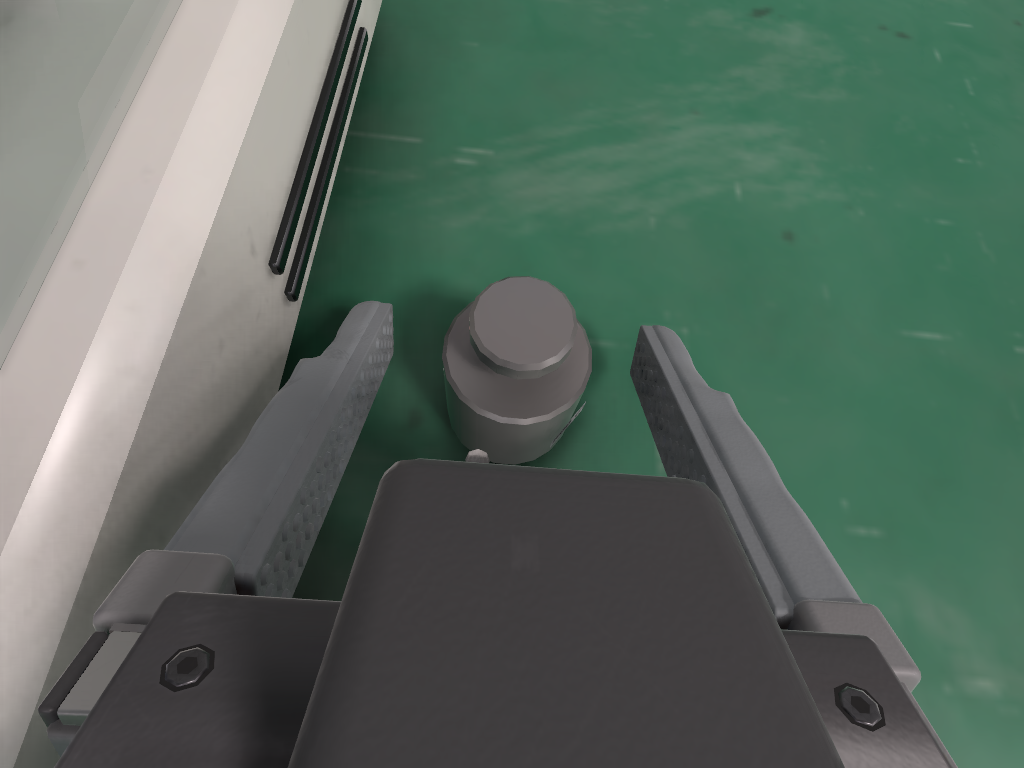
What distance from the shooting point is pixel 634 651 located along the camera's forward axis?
36mm

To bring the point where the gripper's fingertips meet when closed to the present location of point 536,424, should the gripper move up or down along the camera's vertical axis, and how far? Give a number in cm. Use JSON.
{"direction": "down", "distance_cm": 2.4}

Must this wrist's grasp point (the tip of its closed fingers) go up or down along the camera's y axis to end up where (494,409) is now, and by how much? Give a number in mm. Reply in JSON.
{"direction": "down", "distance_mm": 20}

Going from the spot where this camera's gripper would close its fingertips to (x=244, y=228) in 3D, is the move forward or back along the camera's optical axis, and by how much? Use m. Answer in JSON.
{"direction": "back", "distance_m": 0.033}

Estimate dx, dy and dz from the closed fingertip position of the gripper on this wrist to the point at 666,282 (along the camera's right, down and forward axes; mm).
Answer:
(59, -26, 48)

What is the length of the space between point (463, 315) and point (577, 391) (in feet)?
0.13

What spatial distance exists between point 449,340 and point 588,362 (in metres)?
0.04

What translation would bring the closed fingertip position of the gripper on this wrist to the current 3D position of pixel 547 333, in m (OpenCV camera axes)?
(0.008, 0.001, -0.033)

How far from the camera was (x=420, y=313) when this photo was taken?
203mm

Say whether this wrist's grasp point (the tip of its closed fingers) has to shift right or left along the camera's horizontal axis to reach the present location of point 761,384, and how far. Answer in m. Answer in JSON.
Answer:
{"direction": "right", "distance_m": 0.090}

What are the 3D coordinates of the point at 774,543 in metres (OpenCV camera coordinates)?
(0.042, 0.026, 0.090)

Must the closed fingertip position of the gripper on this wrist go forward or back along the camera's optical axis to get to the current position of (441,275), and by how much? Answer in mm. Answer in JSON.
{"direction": "forward", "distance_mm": 42}

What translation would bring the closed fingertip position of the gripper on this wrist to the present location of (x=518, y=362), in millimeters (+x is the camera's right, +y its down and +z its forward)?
(1, 9, -37)

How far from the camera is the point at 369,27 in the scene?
225 mm

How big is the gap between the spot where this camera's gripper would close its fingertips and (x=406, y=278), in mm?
63

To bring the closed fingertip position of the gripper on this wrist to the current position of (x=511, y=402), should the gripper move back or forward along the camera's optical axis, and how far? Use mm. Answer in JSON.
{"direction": "back", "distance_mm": 22}

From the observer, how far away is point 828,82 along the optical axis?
26.9 centimetres

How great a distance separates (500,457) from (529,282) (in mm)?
60

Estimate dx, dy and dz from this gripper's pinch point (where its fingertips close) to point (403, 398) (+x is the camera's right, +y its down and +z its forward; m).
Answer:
(-0.038, 0.019, 0.021)

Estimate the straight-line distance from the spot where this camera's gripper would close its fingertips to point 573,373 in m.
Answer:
0.03
